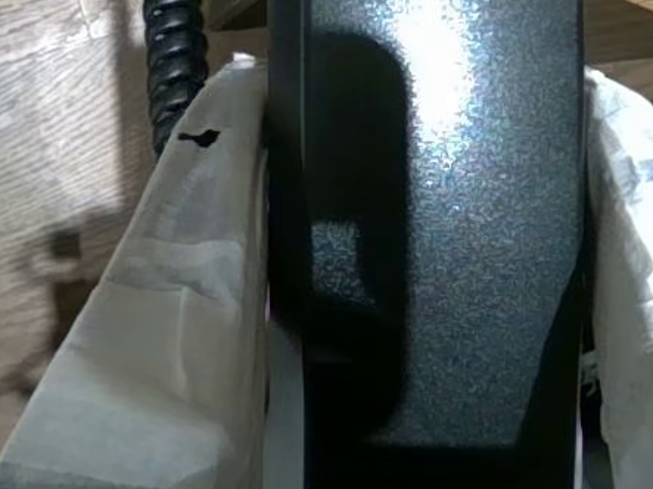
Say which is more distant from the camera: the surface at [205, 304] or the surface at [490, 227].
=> The surface at [490, 227].
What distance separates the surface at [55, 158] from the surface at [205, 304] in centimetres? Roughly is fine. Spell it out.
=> Seventy-five centimetres.
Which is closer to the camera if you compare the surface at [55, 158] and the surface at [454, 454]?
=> The surface at [454, 454].
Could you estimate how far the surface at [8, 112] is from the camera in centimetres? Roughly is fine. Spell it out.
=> Seventy-nine centimetres.
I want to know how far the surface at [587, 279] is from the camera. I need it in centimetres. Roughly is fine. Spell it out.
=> Twelve centimetres.
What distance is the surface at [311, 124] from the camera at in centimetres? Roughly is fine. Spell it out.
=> Eleven centimetres.
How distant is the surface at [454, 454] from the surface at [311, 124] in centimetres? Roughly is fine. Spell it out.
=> Four centimetres.
